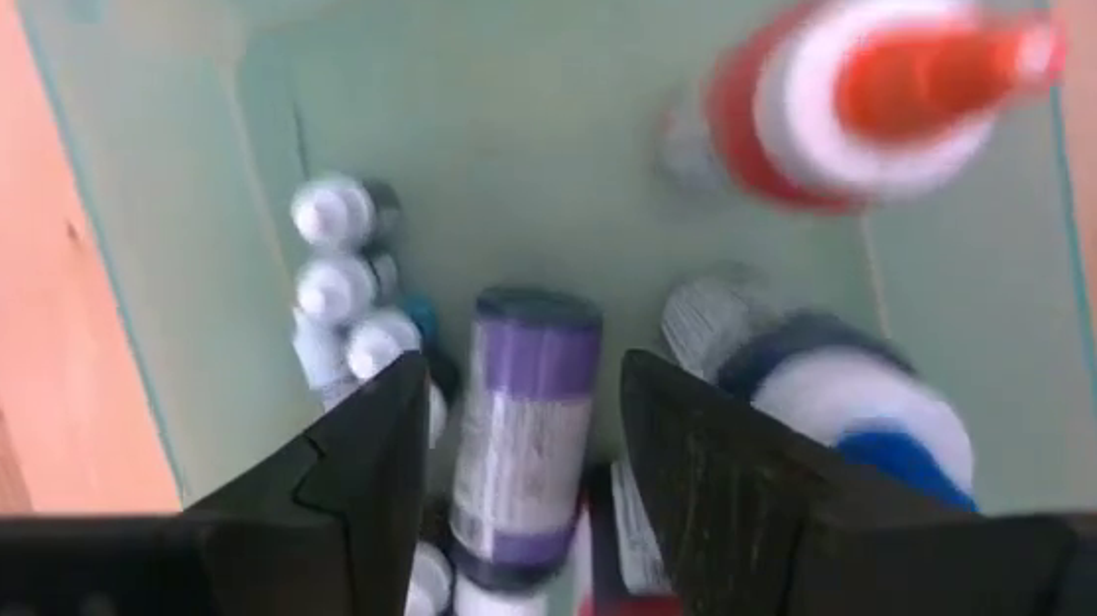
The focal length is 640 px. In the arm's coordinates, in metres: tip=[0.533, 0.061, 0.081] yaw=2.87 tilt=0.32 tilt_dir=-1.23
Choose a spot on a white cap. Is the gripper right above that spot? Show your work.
White cap: at (385, 335)
Going straight down, the gripper lands at: (540, 350)
Offset right in the picture ≈ -0.039 m
Offset up in the picture ≈ 0.001 m
Picture right, in the arm's axes = (cos(yaw), sin(yaw)) = (cos(2.87), sin(2.87)) = (-0.963, 0.268)
Picture up, in the arm's axes = (-sin(yaw), cos(yaw)) = (-0.268, -0.963)
Move = offset right × picture right + offset up × picture up = -0.039 × (-0.963, 0.268) + 0.001 × (-0.268, -0.963) = (0.037, -0.011) m
New position = tip + move = (0.533, 0.061) + (0.037, -0.011) = (0.570, 0.050) m
Distance to move = √(0.037² + (-0.011)²) = 0.039 m
Lined up (within 0.02 m)? 0.039 ≥ 0.02, so no
